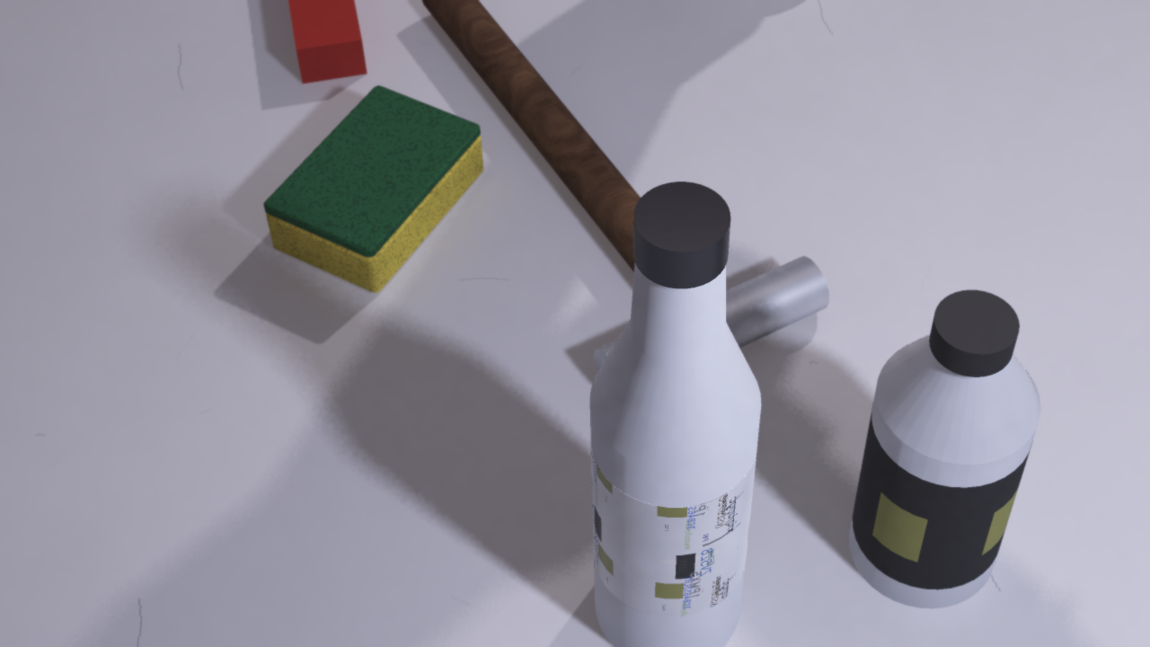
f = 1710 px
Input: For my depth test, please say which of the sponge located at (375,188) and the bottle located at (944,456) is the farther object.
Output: sponge
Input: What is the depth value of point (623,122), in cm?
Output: 89.0
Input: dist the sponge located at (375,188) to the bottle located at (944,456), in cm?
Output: 32.2
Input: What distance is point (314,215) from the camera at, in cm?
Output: 80.8
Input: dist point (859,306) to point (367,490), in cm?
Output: 24.5
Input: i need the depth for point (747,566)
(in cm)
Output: 71.7
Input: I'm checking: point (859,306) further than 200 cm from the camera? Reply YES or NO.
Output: NO
